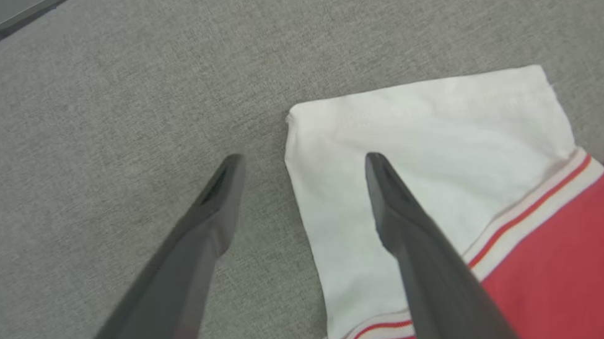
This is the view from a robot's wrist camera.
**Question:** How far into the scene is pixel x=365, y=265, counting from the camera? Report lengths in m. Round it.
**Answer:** Looks like 0.14 m.

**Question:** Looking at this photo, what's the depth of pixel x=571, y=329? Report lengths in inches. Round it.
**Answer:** It's roughly 6 in from the lens.

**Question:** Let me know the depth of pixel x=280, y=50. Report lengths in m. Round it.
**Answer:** Maybe 0.13 m.

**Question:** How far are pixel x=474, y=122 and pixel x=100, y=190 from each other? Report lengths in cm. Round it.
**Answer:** That's roughly 17 cm.

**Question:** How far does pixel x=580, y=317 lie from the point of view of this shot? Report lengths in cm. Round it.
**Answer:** Approximately 15 cm.

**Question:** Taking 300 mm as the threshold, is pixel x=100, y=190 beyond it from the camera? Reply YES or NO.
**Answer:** NO.

